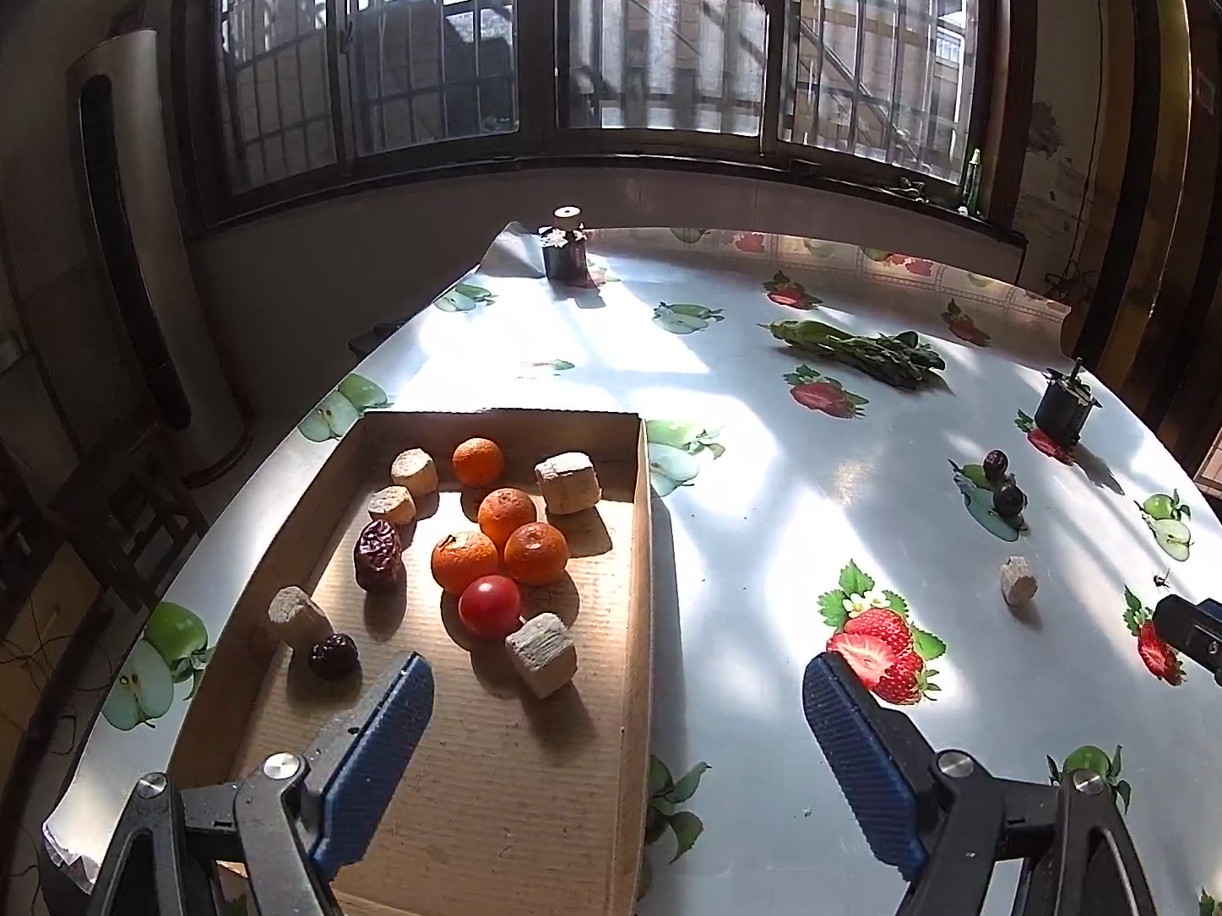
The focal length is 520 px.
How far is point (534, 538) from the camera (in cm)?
26.1
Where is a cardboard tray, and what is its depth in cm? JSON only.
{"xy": [511, 833], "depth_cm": 17.8}
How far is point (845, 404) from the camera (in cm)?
41.8
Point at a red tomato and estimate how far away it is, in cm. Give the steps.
Location: (487, 609)
Edges: (489, 575), (489, 637)
Apparent size = 637 − 575 = 62 px
Real size ≈ 3.0 cm
Depth = focal length × real size ÷ apparent size = 520 × 3.0 ÷ 62 = 25.2 cm
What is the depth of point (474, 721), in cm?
21.4
